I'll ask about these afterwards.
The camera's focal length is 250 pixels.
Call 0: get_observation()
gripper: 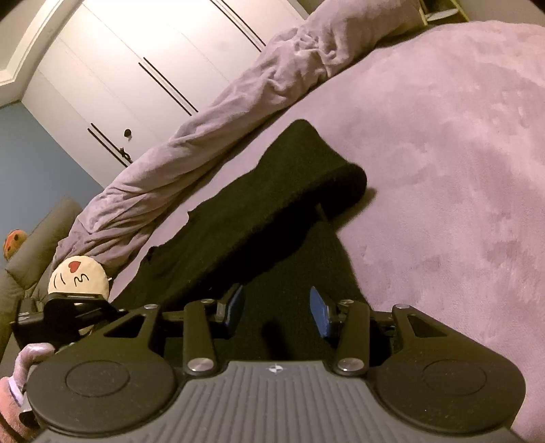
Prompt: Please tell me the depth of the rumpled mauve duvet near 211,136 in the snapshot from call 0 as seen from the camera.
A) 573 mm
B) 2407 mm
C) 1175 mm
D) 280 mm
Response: A

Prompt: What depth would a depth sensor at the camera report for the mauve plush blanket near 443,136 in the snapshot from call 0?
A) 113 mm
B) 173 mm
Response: B

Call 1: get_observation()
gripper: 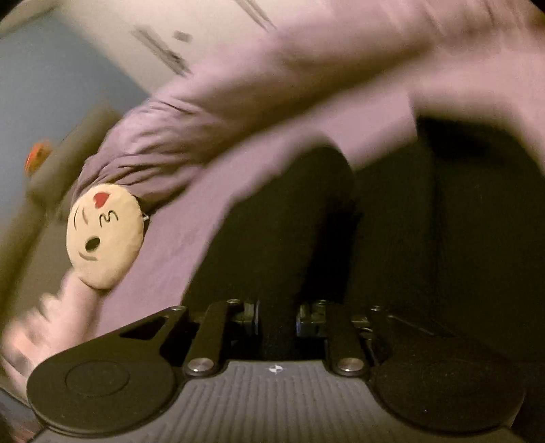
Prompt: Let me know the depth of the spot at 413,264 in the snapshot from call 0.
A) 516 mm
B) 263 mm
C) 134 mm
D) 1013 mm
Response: C

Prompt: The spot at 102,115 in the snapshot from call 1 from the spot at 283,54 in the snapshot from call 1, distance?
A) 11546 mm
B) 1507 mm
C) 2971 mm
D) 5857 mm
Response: B

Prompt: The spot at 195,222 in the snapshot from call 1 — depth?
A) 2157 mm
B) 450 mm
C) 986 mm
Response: B

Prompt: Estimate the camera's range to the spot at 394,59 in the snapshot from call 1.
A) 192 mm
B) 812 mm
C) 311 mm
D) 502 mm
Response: C

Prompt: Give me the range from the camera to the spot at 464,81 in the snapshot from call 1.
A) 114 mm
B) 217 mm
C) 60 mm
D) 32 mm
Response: B

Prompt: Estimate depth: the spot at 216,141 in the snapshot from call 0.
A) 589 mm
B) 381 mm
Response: A

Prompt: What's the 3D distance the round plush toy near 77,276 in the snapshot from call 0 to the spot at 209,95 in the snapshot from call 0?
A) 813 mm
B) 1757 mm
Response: B

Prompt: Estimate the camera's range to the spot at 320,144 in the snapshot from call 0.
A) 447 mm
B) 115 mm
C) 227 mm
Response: C

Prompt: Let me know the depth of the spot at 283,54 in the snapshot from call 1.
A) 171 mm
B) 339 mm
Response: B

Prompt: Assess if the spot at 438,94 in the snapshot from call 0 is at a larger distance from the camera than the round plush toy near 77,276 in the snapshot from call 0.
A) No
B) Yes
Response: A

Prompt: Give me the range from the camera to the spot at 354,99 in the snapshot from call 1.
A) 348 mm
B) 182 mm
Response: A

